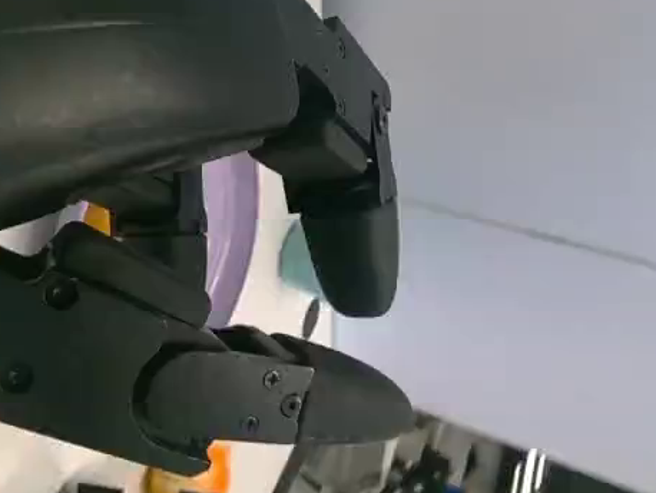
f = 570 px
Question: i need the depth for the spot at (529,320)
Answer in a sentence.
Answer: That's 63.3 cm.

Question: how far the spot at (292,232) from the spot at (522,142)
Answer in a sentence.
Answer: I get 22.6 cm.

Question: Report the depth value at the spot at (529,429). Tell me briefly.
Answer: Depth: 73.8 cm.

Question: Give me the depth of the spot at (292,232). Tell me briefly.
Answer: 55.0 cm or so.

